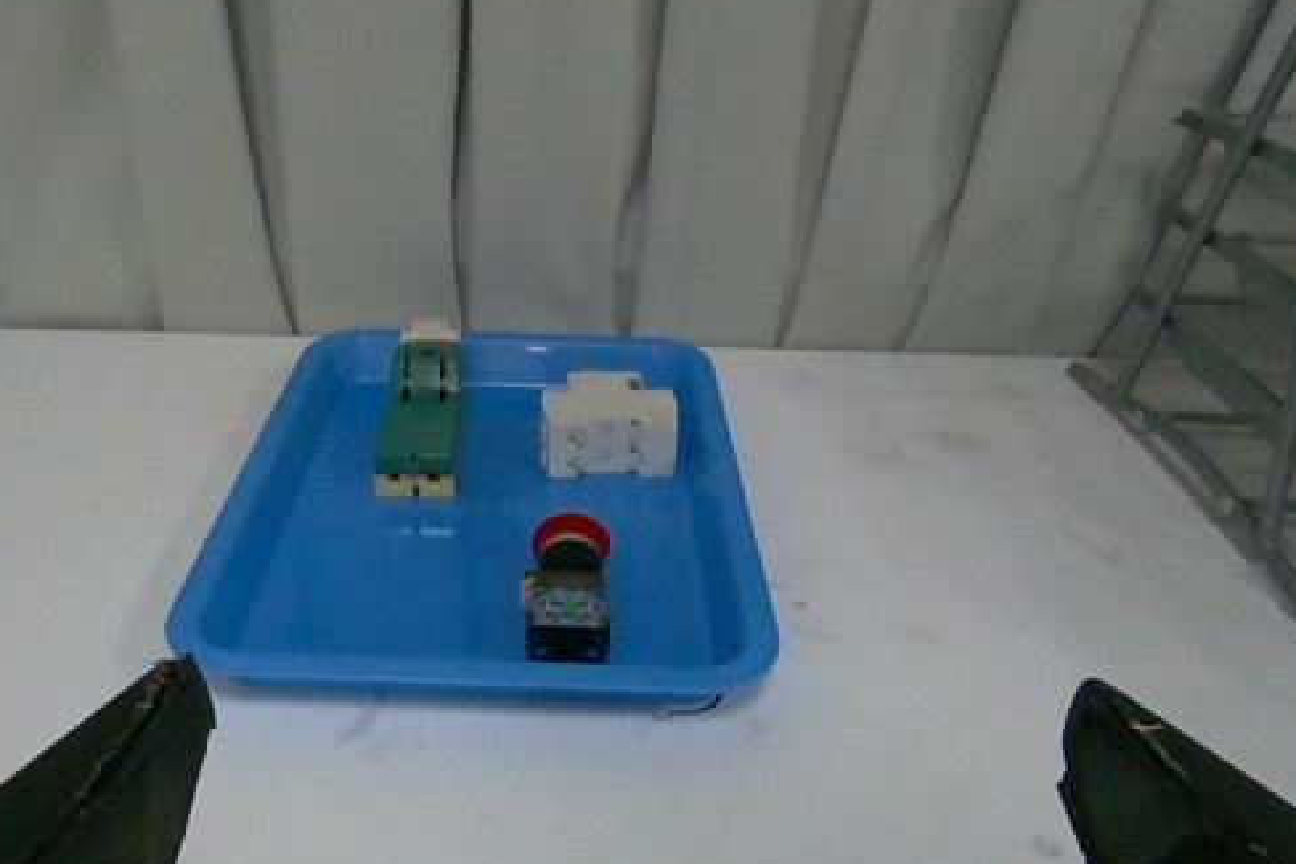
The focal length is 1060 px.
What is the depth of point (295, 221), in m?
0.70
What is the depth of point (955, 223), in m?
0.69
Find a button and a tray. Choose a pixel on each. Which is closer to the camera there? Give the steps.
Button: pixel (571, 581), depth: about 47.9 cm
Tray: pixel (343, 565), depth: about 53.8 cm
Compare the depths: 47.9 < 53.8
Answer: button
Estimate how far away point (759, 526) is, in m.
0.58
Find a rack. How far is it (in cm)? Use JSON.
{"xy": [1217, 483], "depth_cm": 59.0}
